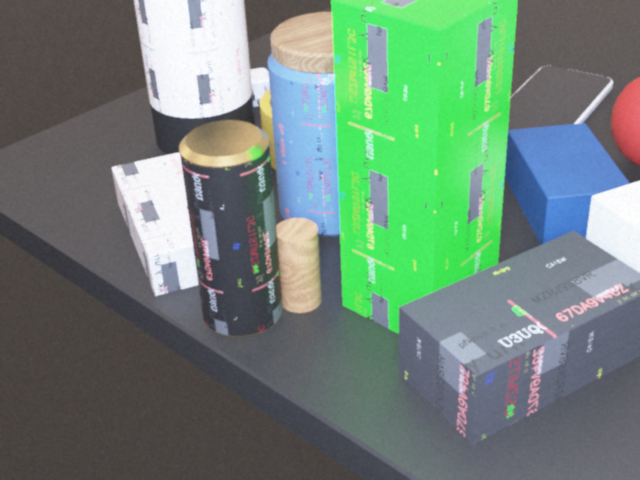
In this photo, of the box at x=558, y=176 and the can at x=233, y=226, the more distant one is the box.
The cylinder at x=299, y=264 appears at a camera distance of six hundred twenty-four millimetres.
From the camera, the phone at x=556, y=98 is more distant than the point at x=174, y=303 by two hundred eleven millimetres.
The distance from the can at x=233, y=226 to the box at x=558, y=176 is two hundred fifty-five millimetres.
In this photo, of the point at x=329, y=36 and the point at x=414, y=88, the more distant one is the point at x=329, y=36.
